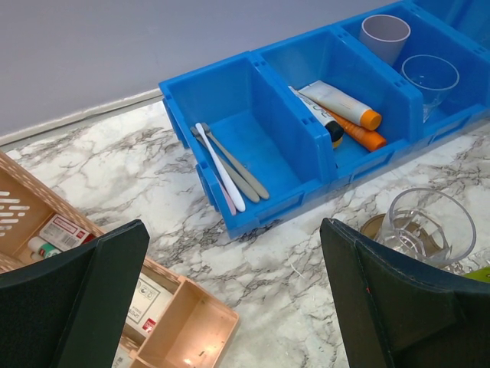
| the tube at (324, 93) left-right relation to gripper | Right. |
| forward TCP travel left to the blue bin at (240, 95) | 371mm. |
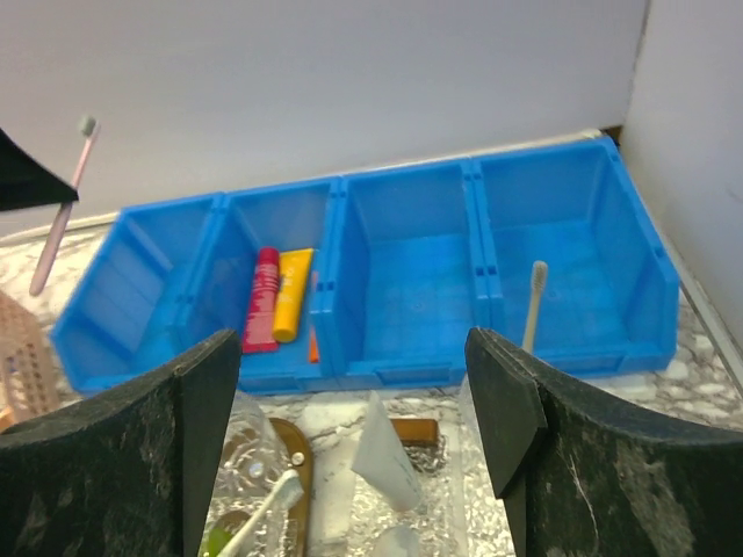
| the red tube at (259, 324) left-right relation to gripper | Left. |
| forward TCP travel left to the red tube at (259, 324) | 231mm. |
